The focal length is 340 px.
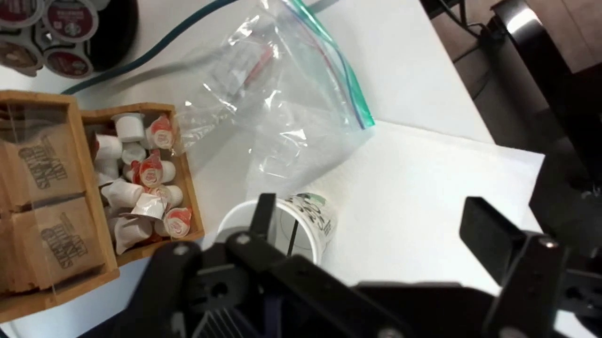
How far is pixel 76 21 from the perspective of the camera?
0.364m

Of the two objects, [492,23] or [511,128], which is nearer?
[492,23]

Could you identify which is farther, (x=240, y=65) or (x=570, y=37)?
(x=570, y=37)

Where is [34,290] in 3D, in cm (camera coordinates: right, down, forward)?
(-23.2, 10.4, 29.8)

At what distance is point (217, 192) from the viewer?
0.425 metres

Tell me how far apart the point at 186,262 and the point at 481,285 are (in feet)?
1.059

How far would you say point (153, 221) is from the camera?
1.351 feet

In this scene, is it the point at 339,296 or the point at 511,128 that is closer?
the point at 339,296

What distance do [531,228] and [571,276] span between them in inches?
9.43

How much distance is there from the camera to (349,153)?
1.198ft

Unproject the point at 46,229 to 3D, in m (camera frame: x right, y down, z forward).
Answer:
(-0.209, 0.048, 0.281)

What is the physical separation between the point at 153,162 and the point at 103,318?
0.902 feet

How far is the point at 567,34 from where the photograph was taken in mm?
1001

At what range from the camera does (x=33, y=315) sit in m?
0.560

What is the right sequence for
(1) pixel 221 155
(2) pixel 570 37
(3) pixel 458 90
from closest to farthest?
(3) pixel 458 90 < (1) pixel 221 155 < (2) pixel 570 37

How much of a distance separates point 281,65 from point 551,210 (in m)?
1.101

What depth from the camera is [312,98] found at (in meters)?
0.366

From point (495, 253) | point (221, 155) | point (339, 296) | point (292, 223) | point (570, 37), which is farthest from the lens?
point (570, 37)

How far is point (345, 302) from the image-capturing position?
79 mm

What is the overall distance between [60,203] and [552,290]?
13.28 inches

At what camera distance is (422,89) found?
0.336 m

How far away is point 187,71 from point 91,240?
221 mm

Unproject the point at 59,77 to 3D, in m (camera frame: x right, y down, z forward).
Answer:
(-0.339, -0.130, 0.480)
